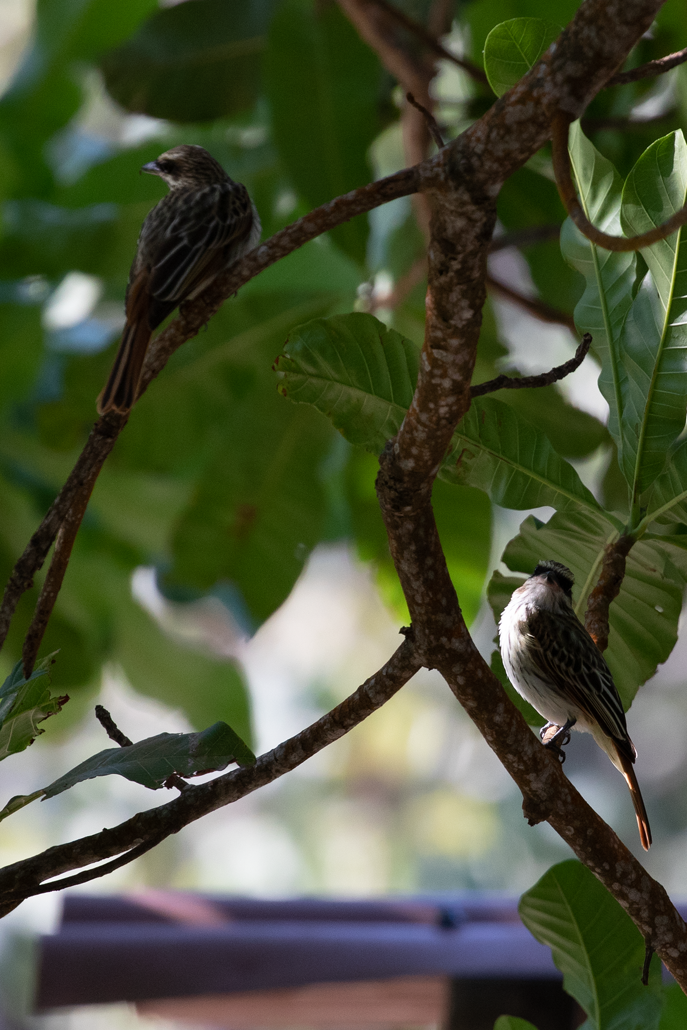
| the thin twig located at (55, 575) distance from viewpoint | 31.9 inches |
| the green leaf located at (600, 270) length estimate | 7.5 inches |
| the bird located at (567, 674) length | 6.8 inches |
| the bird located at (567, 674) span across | 2.1 inches |
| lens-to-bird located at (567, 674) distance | 34.3 inches |
